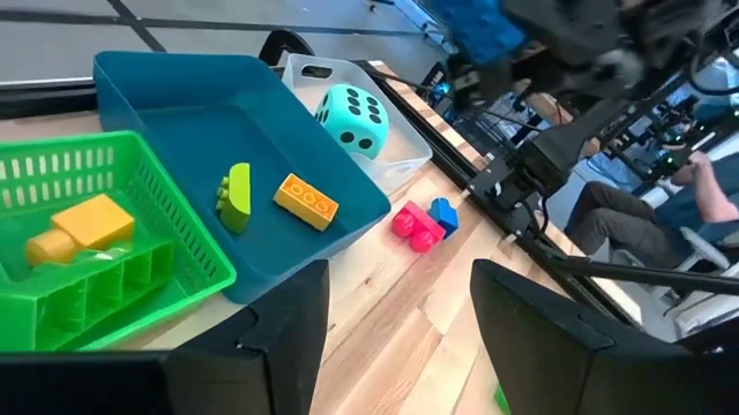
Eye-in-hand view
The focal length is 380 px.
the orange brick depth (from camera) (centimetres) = 40.7
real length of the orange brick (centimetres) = 6.7
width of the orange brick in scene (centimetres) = 3.9
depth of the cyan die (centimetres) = 44.4
